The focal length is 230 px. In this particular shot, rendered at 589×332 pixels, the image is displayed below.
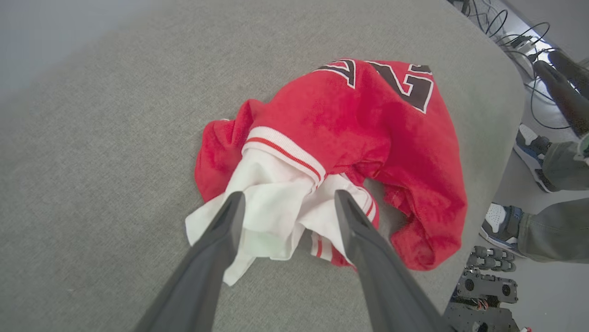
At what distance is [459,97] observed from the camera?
306 mm

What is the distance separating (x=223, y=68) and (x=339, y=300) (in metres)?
0.25

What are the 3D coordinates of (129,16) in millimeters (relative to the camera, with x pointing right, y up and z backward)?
(-188, 164, -248)

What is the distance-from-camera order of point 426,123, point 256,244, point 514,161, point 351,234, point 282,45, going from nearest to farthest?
point 351,234, point 256,244, point 426,123, point 282,45, point 514,161

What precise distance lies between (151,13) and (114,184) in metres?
0.20

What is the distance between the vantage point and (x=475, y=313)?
448 millimetres

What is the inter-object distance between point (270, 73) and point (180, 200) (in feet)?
0.51

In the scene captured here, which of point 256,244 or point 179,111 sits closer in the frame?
point 256,244

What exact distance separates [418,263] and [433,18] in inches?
14.71

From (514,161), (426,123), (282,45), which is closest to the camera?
(426,123)

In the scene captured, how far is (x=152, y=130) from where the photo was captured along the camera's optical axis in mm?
202

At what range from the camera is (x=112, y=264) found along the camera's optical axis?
0.16 m

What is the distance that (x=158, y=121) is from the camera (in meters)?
0.21

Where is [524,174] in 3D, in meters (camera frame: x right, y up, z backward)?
(0.868, -0.058, -0.804)

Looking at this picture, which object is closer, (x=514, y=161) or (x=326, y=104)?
(x=326, y=104)

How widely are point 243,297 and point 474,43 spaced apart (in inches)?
19.46

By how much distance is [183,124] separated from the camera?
209mm

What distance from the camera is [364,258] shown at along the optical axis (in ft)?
0.23

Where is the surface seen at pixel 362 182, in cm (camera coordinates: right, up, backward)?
(6.9, -2.3, -22.4)

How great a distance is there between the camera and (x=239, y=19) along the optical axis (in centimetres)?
26.5

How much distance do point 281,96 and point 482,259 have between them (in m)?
0.54

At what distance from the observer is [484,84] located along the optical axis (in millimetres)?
332

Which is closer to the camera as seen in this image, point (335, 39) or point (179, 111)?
point (179, 111)
